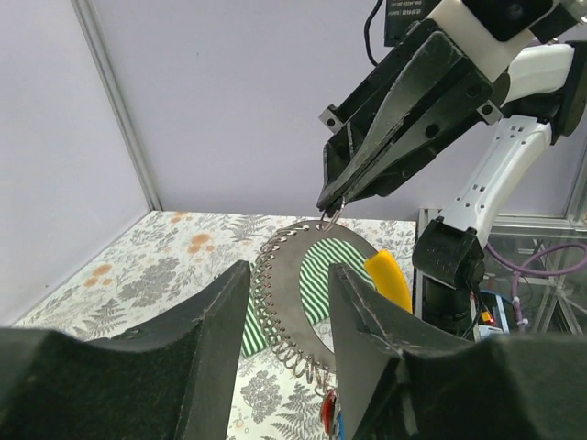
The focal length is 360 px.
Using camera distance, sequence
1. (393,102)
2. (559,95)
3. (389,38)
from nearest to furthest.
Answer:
1. (393,102)
2. (389,38)
3. (559,95)

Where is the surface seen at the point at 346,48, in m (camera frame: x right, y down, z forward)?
(0.099, -0.346, 0.693)

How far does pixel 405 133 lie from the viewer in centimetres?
20.8

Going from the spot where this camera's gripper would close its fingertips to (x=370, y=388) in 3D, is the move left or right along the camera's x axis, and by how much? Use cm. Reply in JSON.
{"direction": "right", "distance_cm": 1.8}

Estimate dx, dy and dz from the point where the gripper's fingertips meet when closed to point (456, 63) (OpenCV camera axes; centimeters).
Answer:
(9.6, -11.1, 5.4)

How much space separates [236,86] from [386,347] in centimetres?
82.0

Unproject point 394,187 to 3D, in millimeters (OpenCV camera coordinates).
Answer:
(73, -27, 261)

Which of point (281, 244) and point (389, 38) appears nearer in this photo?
point (281, 244)

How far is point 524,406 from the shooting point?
30 mm

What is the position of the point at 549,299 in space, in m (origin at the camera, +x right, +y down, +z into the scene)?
(0.441, 0.129, 0.611)

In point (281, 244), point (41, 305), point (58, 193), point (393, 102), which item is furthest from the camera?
point (58, 193)

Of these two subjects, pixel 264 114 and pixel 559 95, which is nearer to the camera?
pixel 559 95

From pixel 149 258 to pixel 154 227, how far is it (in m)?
0.143

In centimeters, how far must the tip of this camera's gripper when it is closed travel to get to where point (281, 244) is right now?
3.7

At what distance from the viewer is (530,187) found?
721 millimetres

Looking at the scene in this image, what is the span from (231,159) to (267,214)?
0.560ft

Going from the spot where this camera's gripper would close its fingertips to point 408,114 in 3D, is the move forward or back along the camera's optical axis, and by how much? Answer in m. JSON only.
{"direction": "forward", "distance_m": 0.060}

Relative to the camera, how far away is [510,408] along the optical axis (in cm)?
3.0

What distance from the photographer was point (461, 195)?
1.622ft

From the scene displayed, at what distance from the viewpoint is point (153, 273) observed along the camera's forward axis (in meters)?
0.743

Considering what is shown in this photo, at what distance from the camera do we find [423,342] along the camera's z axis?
6.8 centimetres

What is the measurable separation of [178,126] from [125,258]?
1.147 feet

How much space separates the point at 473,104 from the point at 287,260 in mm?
141

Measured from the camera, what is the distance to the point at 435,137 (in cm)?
21.3

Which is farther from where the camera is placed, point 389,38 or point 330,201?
point 389,38

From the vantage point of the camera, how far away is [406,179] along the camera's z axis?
0.255 meters

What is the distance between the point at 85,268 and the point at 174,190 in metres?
0.315
